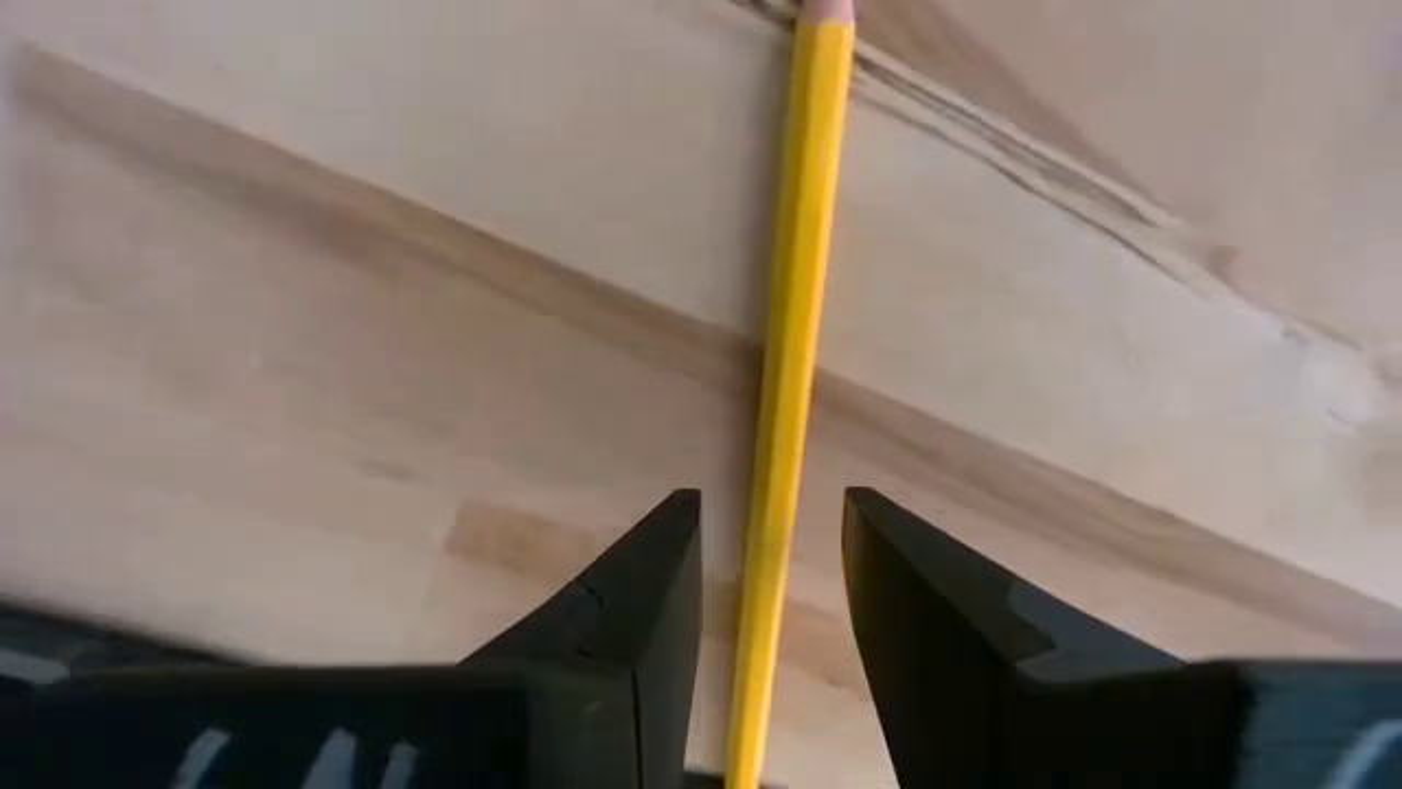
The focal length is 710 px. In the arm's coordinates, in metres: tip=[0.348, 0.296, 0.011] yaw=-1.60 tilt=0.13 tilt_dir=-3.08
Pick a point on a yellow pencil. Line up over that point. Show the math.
Yellow pencil: at (783, 329)
Spot straight below the gripper: (775, 474)
Offset right in the image ~ 0.000 m
Offset up in the image ~ 0.026 m
Image right, in the arm's axes = (cos(yaw), sin(yaw)) = (cos(-1.60), sin(-1.60)) = (-0.029, -1.000)
Image up, in the arm's axes = (-sin(yaw), cos(yaw)) = (1.000, -0.029)
Move = offset right * image right + offset up * image up = 0.000 * (-0.029, -1.000) + 0.026 * (1.000, -0.029) = (0.026, -0.001) m
Goal = tip + move = (0.348, 0.296) + (0.026, -0.001) = (0.374, 0.295) m
Distance to move = sqrt(0.026**2 + (-0.001)**2) = 0.026 m
Lined up before the move (within 0.02 m)? 0.026 >= 0.02, so no
